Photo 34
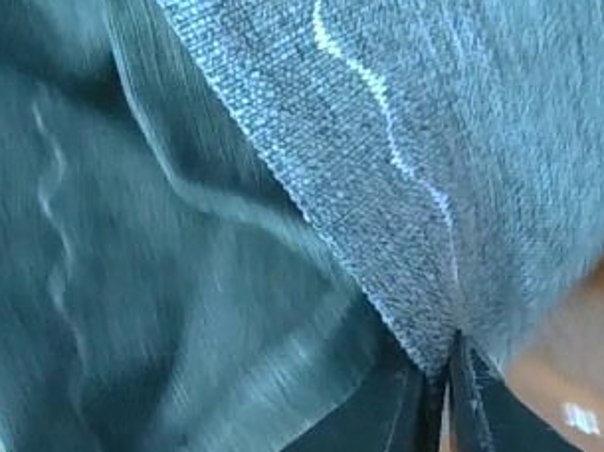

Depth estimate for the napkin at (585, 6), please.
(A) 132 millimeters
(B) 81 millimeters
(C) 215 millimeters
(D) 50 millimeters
(A) 132 millimeters
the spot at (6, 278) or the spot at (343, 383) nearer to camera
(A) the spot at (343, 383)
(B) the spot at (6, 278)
(A) the spot at (343, 383)
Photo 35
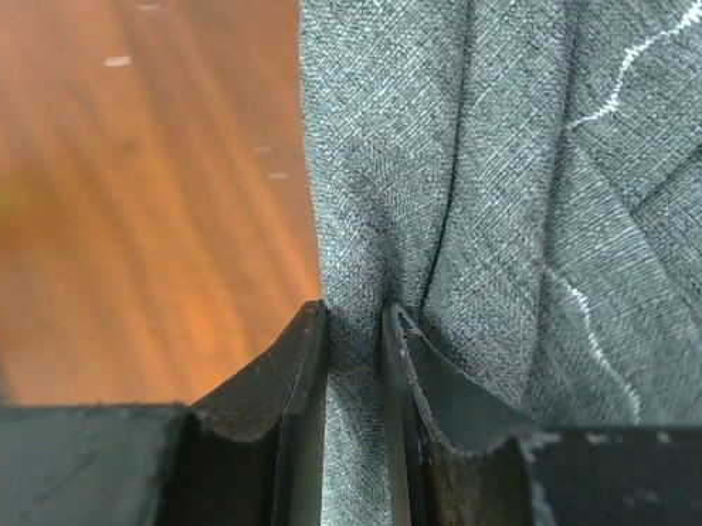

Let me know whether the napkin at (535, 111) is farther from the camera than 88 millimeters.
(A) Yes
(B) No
(A) Yes
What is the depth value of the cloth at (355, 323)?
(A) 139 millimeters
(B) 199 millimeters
(A) 139 millimeters
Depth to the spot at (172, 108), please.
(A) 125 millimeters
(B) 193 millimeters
(B) 193 millimeters
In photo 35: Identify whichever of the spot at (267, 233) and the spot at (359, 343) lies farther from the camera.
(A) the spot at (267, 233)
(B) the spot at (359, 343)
(A) the spot at (267, 233)
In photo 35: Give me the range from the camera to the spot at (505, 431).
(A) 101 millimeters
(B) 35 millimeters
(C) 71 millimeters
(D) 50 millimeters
(C) 71 millimeters
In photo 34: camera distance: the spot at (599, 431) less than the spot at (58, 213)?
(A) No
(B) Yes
(B) Yes
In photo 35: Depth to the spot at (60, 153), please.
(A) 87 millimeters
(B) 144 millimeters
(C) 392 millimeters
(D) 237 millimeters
(D) 237 millimeters
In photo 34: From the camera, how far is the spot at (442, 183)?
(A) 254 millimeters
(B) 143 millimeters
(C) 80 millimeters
(B) 143 millimeters
